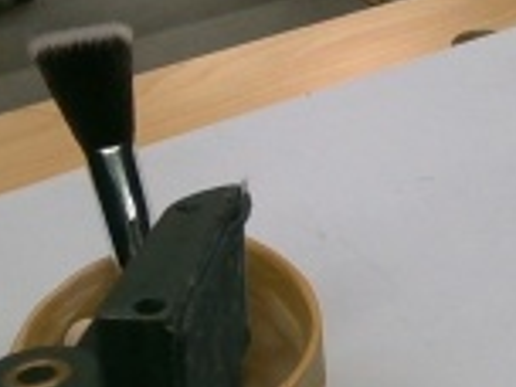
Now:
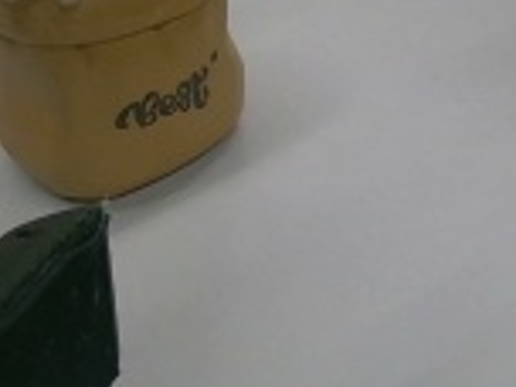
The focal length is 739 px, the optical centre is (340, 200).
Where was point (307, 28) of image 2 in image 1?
[399, 330]
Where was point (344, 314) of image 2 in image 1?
out of view
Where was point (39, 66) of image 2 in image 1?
out of view
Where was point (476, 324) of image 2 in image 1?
out of view
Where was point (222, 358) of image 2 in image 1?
out of view
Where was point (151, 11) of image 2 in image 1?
out of view
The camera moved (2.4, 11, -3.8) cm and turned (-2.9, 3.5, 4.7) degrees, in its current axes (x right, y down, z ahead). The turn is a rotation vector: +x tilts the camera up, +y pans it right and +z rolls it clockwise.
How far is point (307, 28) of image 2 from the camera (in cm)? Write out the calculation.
Same point in image 1: (399, 330)
Lens distortion: small
Without the rotation = (399, 330) rotated by (2.9, -3.5, -4.7) degrees = (362, 288)
Disparity in y = 288 - 28 = 260 px
Pixels from centre = 288 - 200 = 88 px
Depth = (focal length * move down - pixels from centre * move ahead) / disparity = (739 * 11 - 88 * (-3.8)) / 260 = (8129 - (-334.4)) / 260 = 8463.4 / 260 = 32.6 cm
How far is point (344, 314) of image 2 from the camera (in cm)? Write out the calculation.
Same point in image 1: out of view, so can't triangulate
Depth by eye: about 21.6 cm
